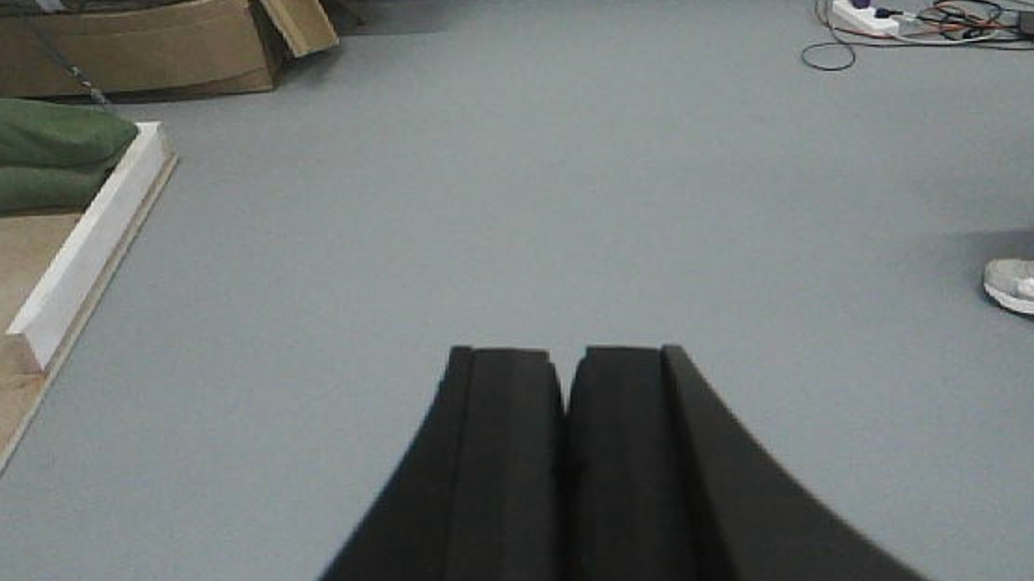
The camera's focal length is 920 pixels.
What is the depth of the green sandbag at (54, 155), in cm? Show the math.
True size ≈ 19.4 cm
Opposite edges: (54, 105), (54, 207)
Size in the image = 207 − 105 = 102 px
Distance = focal length × true size / size in the image = 920 × 19.4 / 102 = 175.0 cm
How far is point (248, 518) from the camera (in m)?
1.19
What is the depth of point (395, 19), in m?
2.62
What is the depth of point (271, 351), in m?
1.46
